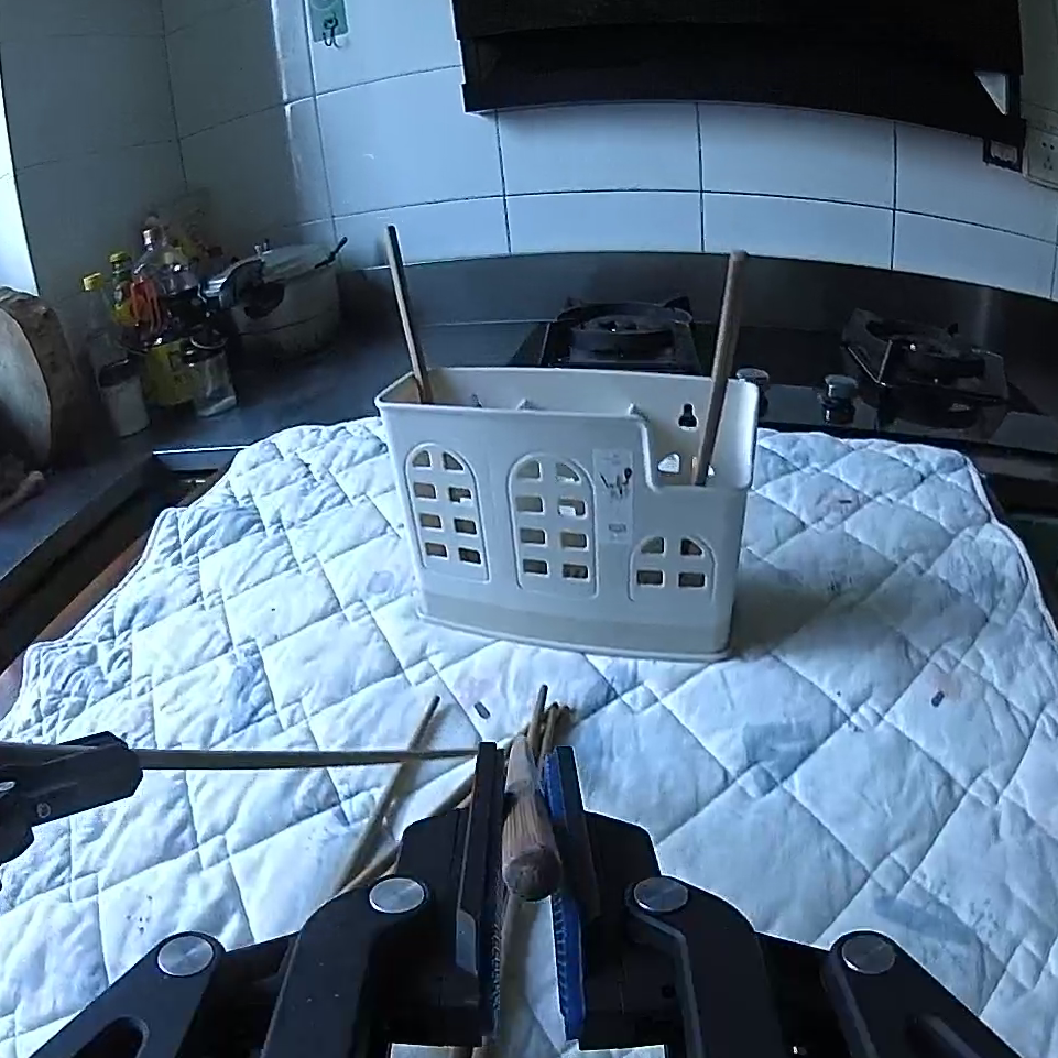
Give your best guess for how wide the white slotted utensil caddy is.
around 183 mm
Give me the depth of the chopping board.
around 678 mm
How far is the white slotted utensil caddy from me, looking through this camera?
around 340 mm
